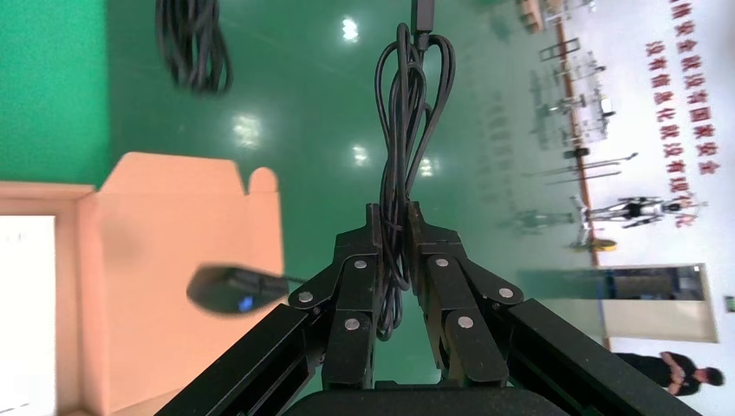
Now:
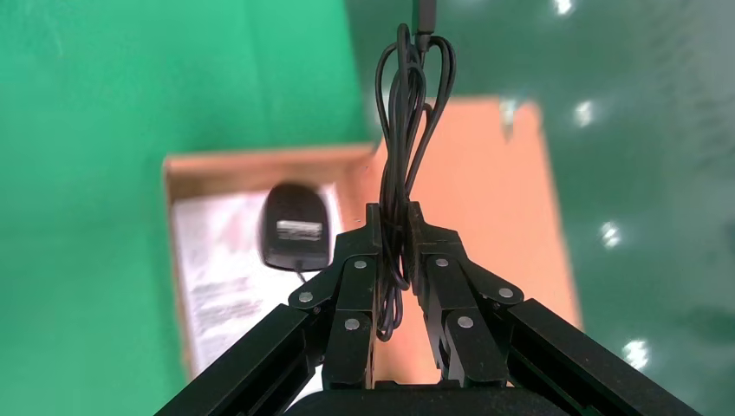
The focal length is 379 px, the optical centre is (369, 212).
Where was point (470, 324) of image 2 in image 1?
on the gripper
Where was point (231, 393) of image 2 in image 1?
on the gripper
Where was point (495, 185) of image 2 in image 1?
[224, 231]
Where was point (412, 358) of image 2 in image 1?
[102, 379]
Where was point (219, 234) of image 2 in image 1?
out of view
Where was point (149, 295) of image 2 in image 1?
out of view
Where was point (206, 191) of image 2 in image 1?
out of view
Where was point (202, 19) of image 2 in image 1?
out of view
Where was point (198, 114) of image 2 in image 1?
out of view
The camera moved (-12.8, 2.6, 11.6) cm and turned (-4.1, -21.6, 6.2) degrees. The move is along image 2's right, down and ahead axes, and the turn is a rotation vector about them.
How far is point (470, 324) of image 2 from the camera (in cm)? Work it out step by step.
In image 1: it moves with the camera, so can't triangulate
Depth by eye ~ 8.8 cm
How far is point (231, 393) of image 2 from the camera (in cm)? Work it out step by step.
In image 1: it moves with the camera, so can't triangulate
Depth by eye ~ 7.3 cm
